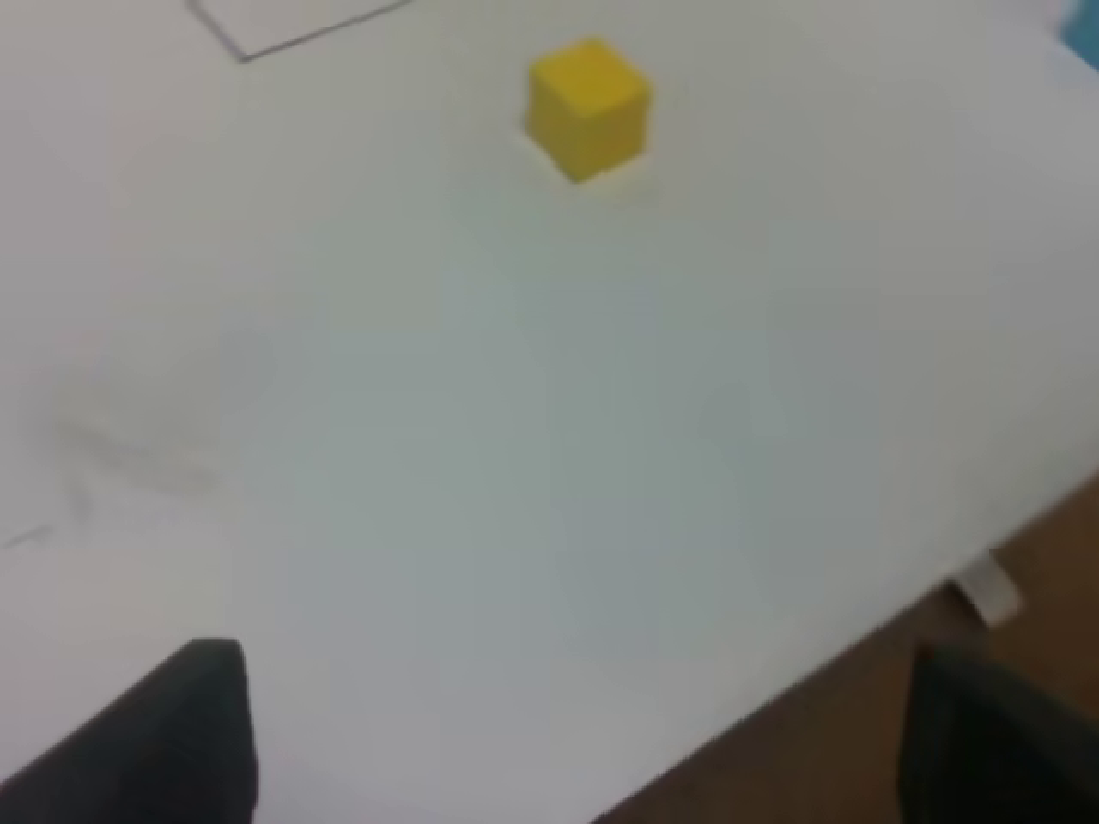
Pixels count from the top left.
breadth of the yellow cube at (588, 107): 6 cm
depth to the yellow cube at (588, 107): 45 cm
